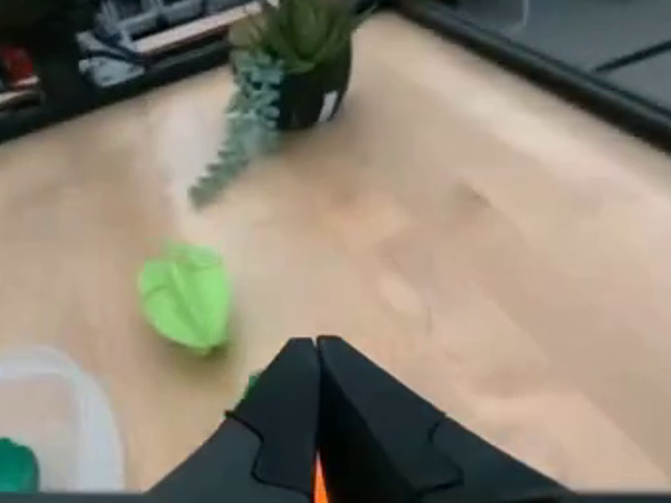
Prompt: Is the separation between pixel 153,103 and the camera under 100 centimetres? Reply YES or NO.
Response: YES

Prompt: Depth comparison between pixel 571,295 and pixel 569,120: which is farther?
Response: I think pixel 569,120.

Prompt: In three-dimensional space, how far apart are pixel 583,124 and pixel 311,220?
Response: The distance is about 20.4 centimetres.

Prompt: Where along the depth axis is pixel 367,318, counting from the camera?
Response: It's roughly 34.0 centimetres from the lens.

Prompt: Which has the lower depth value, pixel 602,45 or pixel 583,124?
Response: Pixel 583,124, I think.

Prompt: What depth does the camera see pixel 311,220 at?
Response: I'd say 41.5 centimetres.

